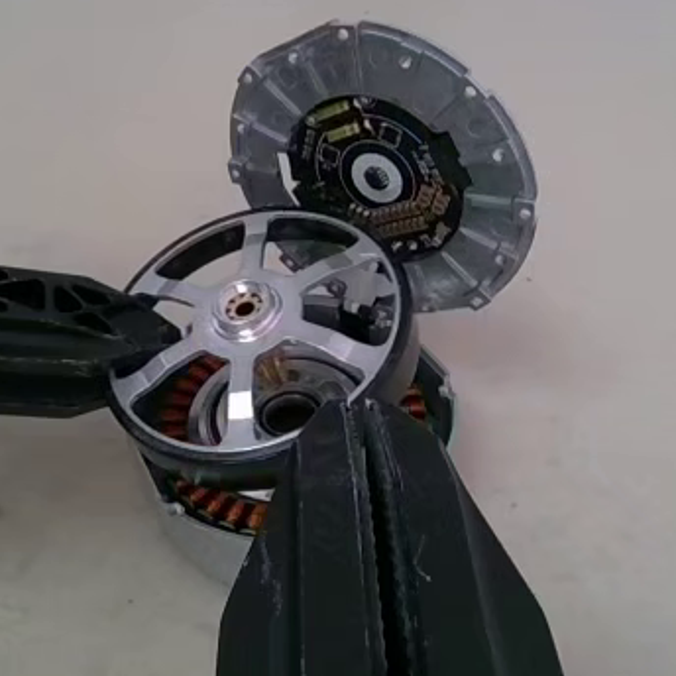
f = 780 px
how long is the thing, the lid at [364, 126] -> 9 centimetres.
